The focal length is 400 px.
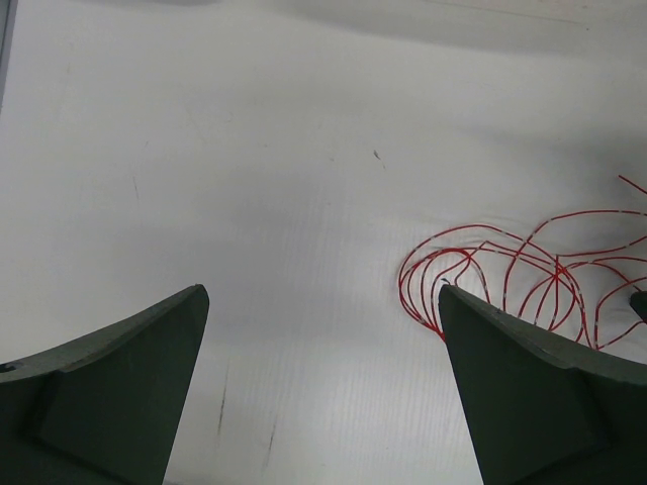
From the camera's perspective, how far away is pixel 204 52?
30.3 centimetres

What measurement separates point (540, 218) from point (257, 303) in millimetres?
219

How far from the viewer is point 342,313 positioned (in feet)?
0.970

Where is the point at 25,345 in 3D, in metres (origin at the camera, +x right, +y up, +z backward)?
(-0.222, -0.073, -0.317)

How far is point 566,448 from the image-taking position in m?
0.069

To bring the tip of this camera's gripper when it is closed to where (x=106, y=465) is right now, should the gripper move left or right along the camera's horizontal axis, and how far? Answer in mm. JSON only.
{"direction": "left", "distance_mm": 41}

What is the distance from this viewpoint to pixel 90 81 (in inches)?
12.22

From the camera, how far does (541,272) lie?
0.931 feet

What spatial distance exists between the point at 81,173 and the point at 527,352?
33.0 cm

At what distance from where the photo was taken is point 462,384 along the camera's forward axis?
124 mm

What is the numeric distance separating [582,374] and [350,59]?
0.927ft

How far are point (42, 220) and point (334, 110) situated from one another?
0.241 metres

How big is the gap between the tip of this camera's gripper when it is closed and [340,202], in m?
0.158

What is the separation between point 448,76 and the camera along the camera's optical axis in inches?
11.38

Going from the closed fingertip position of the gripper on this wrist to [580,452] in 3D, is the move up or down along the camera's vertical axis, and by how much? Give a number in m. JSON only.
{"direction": "down", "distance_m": 0.017}

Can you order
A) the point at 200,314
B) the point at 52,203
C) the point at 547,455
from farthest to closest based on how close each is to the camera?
the point at 52,203, the point at 200,314, the point at 547,455

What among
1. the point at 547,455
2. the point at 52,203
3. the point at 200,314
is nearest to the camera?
the point at 547,455

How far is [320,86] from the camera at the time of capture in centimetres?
29.6

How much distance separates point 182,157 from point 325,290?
148 millimetres

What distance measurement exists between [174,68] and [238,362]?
0.755ft

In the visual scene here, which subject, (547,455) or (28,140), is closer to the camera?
(547,455)

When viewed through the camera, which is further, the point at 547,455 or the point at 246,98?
the point at 246,98

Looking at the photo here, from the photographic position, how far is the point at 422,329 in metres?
0.291

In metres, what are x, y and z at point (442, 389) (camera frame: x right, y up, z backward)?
(0.099, -0.102, -0.290)

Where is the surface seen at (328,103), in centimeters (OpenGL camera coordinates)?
(1.4, 11.1, -29.6)

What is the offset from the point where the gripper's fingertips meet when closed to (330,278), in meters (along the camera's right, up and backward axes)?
(0.017, -0.002, -0.147)

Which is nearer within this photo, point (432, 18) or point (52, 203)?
point (432, 18)
